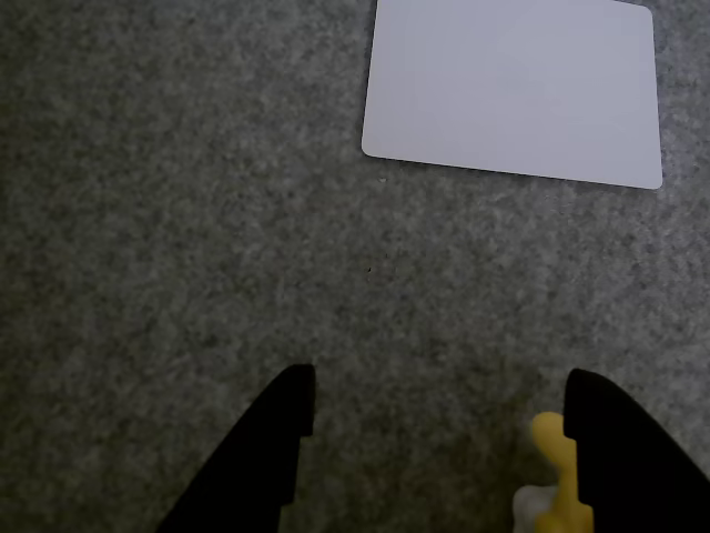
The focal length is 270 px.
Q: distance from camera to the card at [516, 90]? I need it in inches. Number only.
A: 5.1
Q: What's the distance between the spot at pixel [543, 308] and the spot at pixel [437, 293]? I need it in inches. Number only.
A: 2.0
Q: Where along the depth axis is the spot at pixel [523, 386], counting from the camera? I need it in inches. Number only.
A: 5.1
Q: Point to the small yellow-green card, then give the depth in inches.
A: not in this picture
